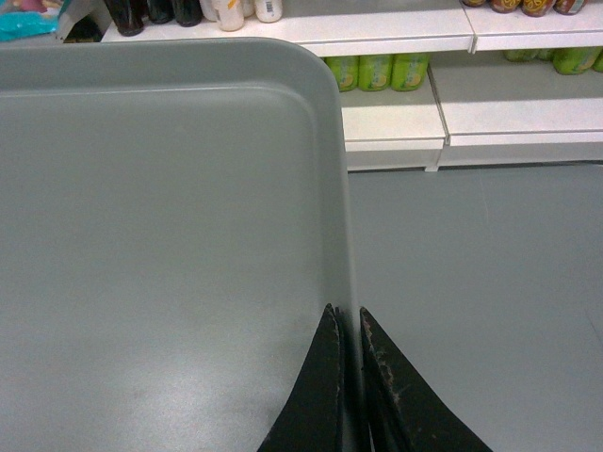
Q: From the camera, how far is the spot at pixel <289, 196>? Give it in inches. No need to be exact.
A: 5 inches
Q: camera to the spot at pixel <483, 142> distance pls
Give it in inches. No need to be exact.
A: 41 inches
Q: From the camera's point of view, is the spot at pixel <538, 138> or the spot at pixel <204, 439> farther away?
A: The spot at pixel <538, 138>
Q: How far is the spot at pixel <538, 138> to the spot at pixel <62, 207>? Give it in inches. No need to be exact.
A: 47 inches
Q: Next, the distance between the spot at pixel <198, 307> and the spot at pixel <289, 196>. Give it in inches. No need to be exact.
A: 2 inches
Q: How far apart are the spot at pixel <204, 439> and the spot at pixel <483, 142> in real space, point to point? Give it in inches. No need to be exact.
A: 44 inches
Q: Depth estimate for the spot at pixel <198, 307>, please. Give it in inches. No need to be exact.
A: 4 inches
Q: Need depth of the spot at pixel <314, 248> from the camera. Give it in inches. No need to be exact.
A: 5 inches
